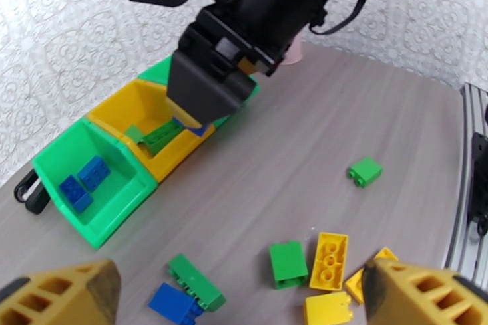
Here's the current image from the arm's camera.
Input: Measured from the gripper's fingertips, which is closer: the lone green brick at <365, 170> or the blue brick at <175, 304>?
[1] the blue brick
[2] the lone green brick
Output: 1
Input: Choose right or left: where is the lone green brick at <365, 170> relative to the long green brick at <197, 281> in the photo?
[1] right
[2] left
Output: 1
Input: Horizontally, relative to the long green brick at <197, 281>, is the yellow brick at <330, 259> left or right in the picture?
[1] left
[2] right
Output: 2
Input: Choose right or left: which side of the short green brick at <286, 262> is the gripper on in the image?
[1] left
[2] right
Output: 1
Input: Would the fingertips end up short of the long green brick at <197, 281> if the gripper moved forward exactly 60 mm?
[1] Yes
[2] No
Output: 1
